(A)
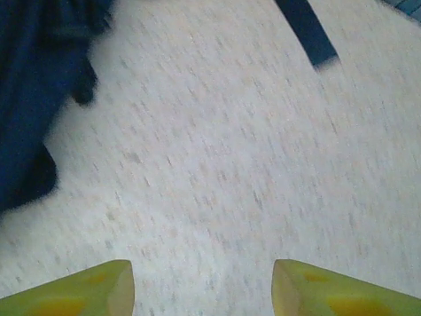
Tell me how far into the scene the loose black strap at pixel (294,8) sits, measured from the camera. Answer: 33.3 cm
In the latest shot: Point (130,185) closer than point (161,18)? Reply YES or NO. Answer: YES
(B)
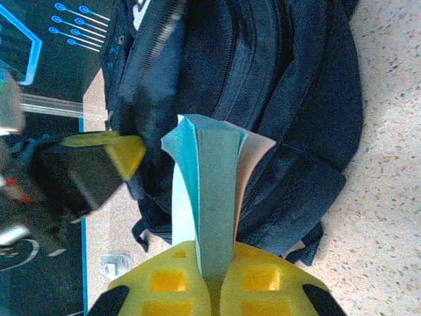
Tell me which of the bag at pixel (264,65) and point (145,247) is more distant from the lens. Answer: Point (145,247)
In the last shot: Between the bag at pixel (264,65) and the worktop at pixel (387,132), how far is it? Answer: 9.6 cm
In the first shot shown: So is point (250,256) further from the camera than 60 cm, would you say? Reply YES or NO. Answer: NO
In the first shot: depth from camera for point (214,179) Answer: 26.1 cm
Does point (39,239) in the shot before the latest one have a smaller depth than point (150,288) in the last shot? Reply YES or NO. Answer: NO
